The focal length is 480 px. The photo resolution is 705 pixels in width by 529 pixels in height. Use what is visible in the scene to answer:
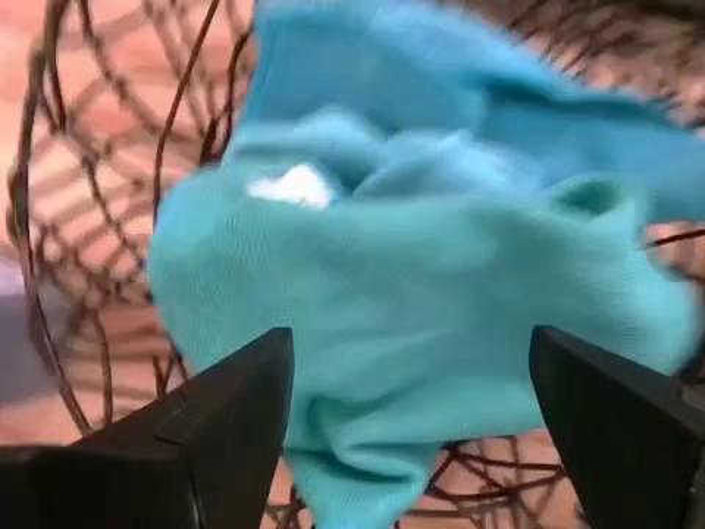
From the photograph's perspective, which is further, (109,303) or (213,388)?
(109,303)

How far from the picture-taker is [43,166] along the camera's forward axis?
0.33 metres

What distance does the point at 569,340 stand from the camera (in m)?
0.10

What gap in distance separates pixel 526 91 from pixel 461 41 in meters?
0.04

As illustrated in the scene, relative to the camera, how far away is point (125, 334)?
314mm

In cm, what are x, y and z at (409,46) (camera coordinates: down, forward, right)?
(-9.4, 20.6, 2.4)

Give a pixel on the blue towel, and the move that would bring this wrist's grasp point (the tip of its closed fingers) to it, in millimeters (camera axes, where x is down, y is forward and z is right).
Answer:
[394,250], offset (-24, 52, 0)

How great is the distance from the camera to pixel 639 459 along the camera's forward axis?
0.226 ft

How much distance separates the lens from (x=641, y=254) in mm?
164

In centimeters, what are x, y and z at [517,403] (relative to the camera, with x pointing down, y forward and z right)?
(4.9, 16.7, 5.9)

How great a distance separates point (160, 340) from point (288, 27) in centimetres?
20.4

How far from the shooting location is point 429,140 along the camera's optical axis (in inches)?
7.69

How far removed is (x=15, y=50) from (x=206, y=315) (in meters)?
0.28

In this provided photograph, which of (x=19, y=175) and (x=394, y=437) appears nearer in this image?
(x=394, y=437)

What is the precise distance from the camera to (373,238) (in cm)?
16.1

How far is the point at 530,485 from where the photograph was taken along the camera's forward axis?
0.26 metres

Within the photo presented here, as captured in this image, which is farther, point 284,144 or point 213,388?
point 284,144
